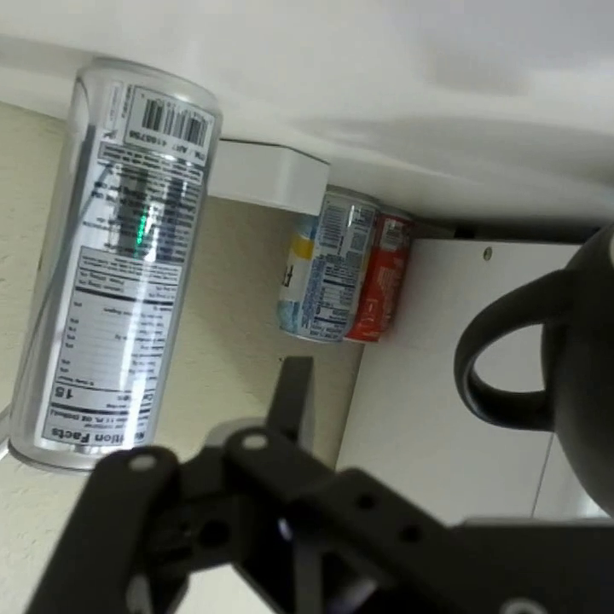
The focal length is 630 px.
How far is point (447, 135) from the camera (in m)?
0.216
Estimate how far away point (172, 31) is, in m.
0.174
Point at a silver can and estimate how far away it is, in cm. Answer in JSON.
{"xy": [144, 120], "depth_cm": 22.4}
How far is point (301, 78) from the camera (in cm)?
19.2
